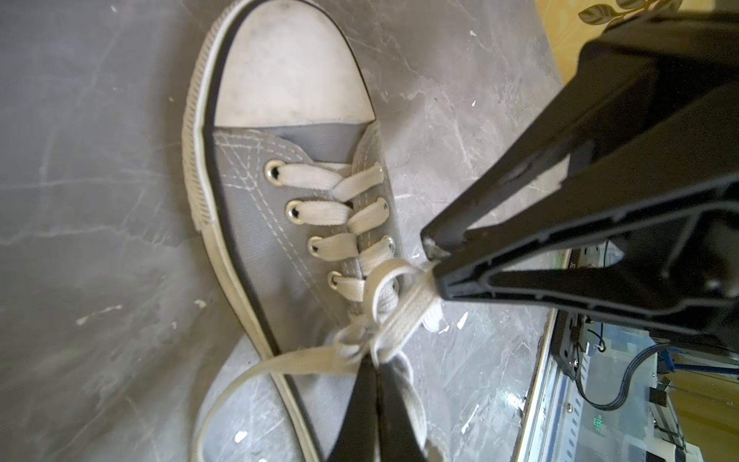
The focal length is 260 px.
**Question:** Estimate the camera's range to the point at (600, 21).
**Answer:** 38.7 centimeters

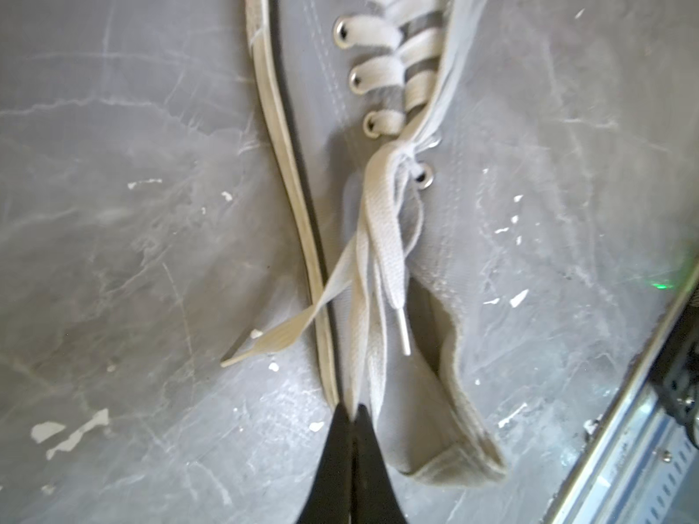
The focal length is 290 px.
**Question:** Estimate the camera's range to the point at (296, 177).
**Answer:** 13.1 centimeters

